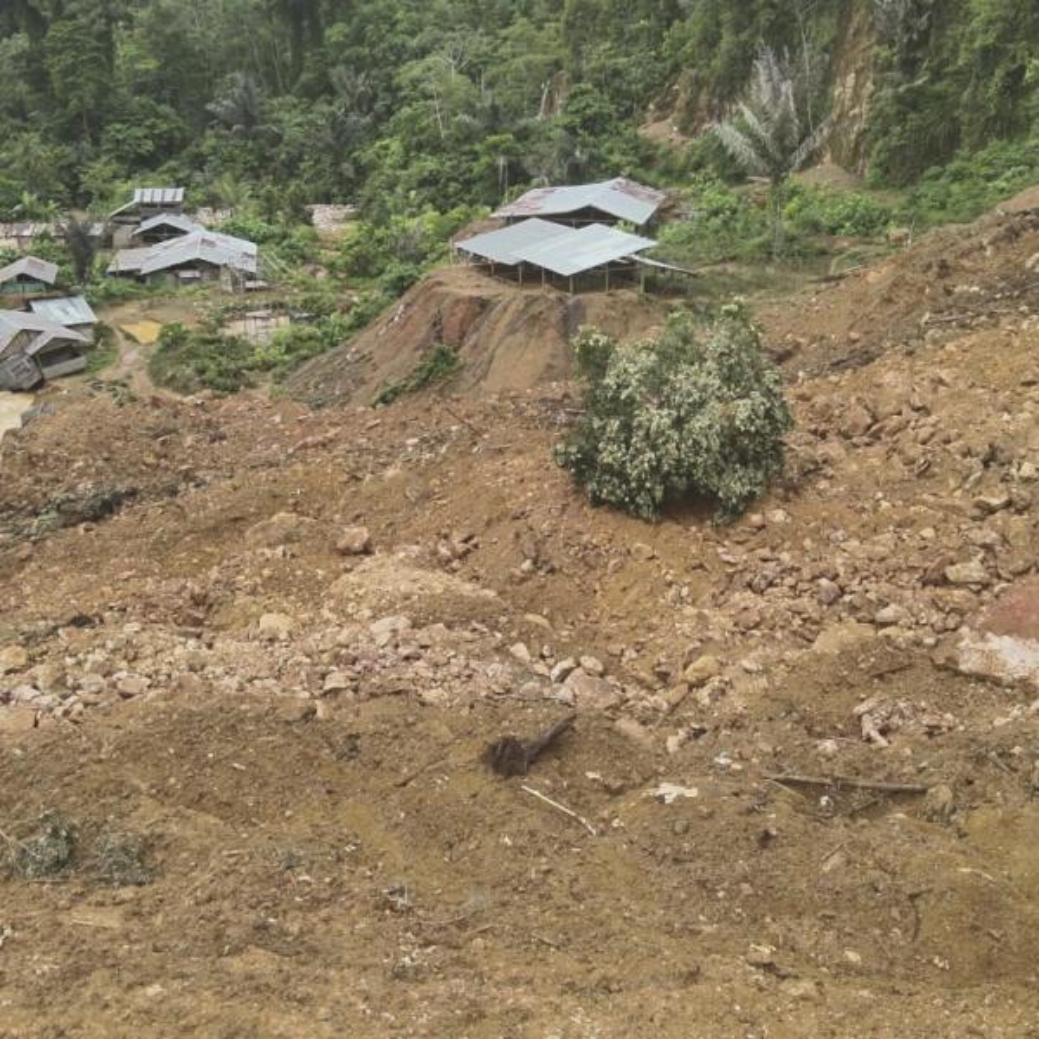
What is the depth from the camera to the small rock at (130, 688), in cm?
834.4
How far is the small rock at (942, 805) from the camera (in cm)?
662.9
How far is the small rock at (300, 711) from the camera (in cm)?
777.0
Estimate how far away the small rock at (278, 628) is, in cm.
955.5
